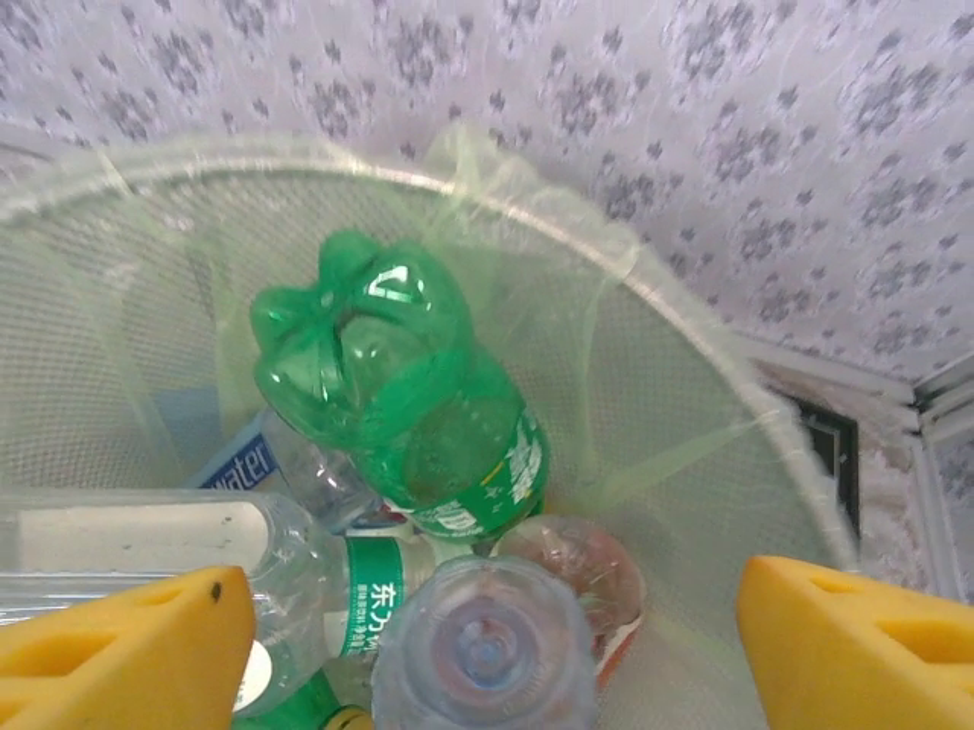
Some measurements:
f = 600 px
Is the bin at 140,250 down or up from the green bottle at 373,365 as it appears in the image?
Up
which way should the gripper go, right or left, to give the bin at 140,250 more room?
Right
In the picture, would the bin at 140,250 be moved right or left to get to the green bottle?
Right
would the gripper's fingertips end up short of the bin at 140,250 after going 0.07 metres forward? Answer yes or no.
Yes
